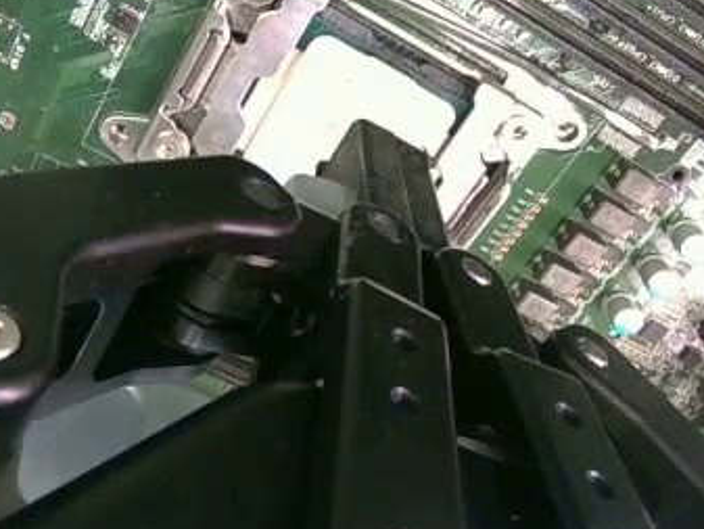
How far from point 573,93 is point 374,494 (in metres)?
0.152

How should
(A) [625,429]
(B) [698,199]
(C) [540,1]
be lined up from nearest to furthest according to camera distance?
(A) [625,429] → (C) [540,1] → (B) [698,199]

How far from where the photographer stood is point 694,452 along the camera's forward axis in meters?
0.107

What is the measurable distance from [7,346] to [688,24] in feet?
0.569

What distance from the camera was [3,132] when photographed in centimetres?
20.2

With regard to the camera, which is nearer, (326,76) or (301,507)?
(301,507)

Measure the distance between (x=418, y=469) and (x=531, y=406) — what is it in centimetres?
2.3

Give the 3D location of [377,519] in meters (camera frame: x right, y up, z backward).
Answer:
(0.002, -0.021, -0.068)

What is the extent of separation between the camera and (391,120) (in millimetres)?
194

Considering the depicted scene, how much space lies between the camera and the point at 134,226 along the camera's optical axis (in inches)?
3.60

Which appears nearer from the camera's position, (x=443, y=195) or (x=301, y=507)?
(x=301, y=507)

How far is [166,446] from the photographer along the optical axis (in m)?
0.075

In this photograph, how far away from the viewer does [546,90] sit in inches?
7.77

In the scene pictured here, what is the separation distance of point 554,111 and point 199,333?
0.124 metres

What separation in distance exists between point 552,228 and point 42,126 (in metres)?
0.134

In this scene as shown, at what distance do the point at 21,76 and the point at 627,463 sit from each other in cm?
16.0

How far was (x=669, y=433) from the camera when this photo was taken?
0.109m

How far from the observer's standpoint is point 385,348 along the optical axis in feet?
0.297

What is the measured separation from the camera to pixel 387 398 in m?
0.083

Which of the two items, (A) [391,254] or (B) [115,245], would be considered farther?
(A) [391,254]

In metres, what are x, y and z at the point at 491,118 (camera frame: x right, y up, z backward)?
(0.033, 0.035, -0.194)

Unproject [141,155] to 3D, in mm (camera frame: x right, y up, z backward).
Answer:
(-52, 27, -201)

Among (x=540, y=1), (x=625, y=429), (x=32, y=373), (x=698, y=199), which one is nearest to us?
(x=32, y=373)
